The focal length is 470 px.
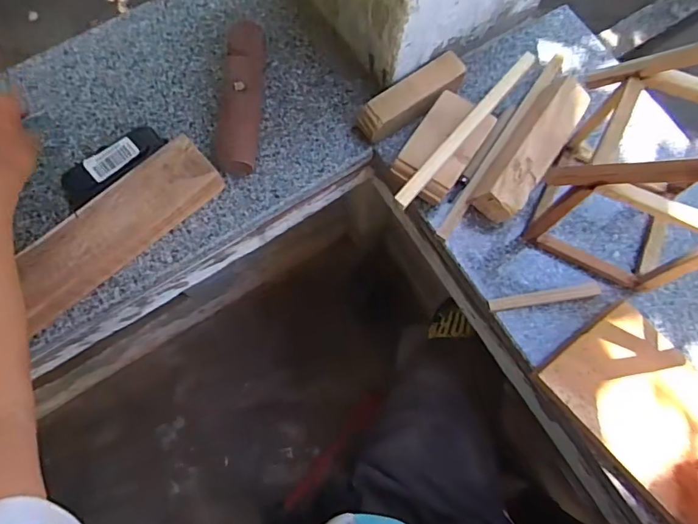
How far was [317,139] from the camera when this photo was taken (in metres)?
0.50

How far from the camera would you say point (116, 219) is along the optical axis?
1.418 feet

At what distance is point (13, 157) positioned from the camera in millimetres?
375

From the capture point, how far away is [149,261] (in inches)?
18.20

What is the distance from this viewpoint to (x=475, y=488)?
0.50 m

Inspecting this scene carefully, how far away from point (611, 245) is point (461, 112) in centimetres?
20.5

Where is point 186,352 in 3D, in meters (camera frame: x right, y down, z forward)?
(-0.361, 0.201, 1.043)

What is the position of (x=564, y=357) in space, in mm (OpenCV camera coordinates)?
(194, 86, 422)

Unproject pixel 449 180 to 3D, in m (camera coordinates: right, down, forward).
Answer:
(0.097, -0.079, 0.453)

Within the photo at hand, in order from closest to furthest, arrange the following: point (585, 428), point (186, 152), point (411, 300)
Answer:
point (585, 428), point (186, 152), point (411, 300)

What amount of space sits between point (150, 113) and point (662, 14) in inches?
66.73

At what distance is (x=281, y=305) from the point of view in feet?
3.48

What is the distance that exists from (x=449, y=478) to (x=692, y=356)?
0.878ft

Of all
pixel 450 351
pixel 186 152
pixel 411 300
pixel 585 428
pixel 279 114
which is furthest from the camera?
pixel 411 300

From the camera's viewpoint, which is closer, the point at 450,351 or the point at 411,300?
the point at 450,351

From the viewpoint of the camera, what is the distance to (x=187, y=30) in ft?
1.75

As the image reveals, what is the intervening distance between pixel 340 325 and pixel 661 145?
703mm

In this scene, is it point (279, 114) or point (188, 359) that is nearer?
point (279, 114)

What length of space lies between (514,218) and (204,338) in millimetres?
778

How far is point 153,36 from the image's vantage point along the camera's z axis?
529mm

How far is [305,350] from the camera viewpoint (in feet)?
3.45

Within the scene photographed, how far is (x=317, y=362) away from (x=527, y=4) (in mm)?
781

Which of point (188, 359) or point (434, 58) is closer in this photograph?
point (434, 58)
